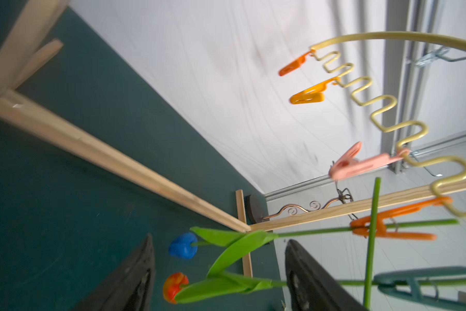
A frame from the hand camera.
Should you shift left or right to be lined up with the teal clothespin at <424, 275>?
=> right
